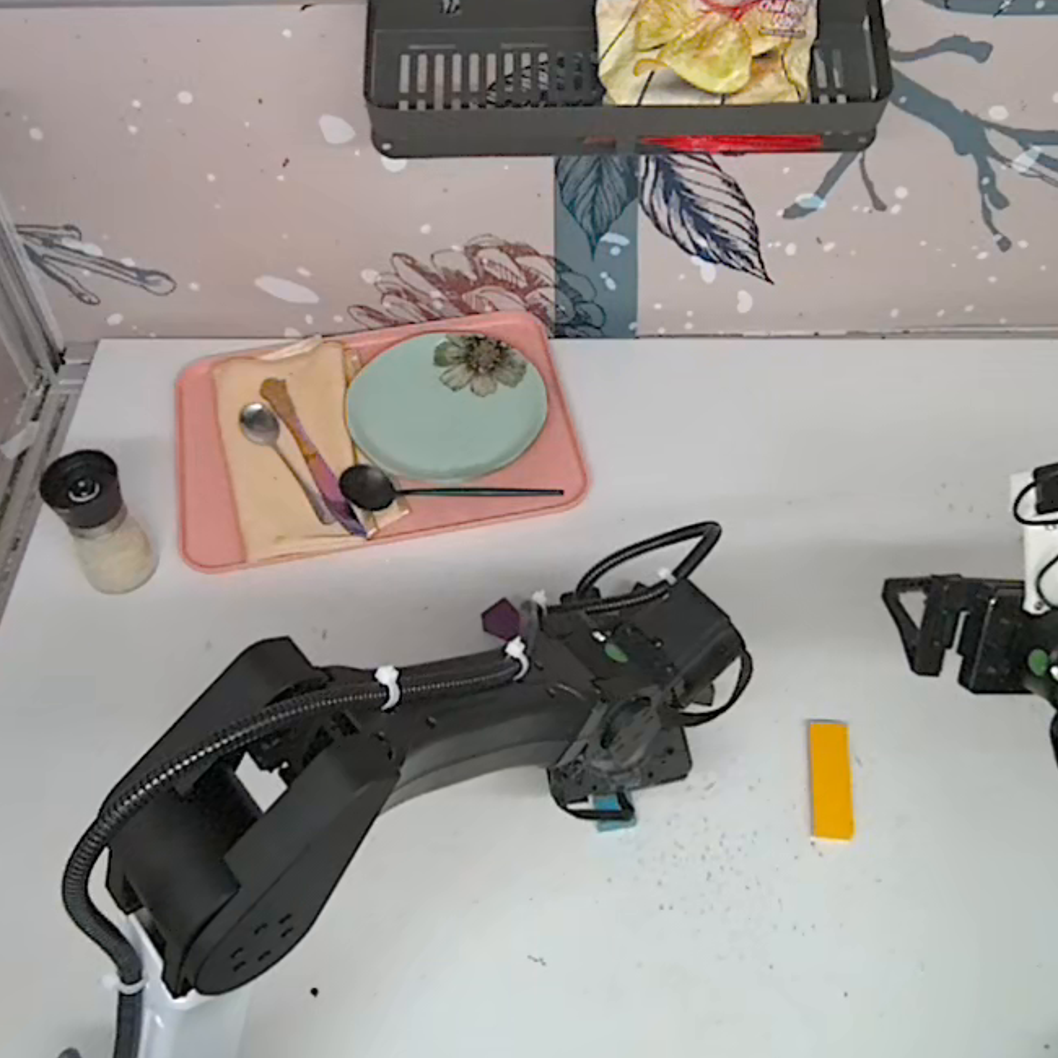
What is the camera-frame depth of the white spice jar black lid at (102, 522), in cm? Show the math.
Opposite edges: (63, 452), (140, 591)
Physical size ≈ 14.2 cm
Size in pixels = √((140 − 63)² + (591 − 452)²) = 159 px
Focal length ≈ 1180 px
Distance from the camera = focal length × physical size / size in pixels = 1180 × 14.2 / 159 = 105.4 cm
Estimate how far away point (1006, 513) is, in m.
1.095
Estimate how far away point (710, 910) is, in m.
0.866
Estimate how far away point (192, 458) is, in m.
1.137
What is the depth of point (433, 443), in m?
1.124
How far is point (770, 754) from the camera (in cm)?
94.7
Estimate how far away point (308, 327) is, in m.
1.251
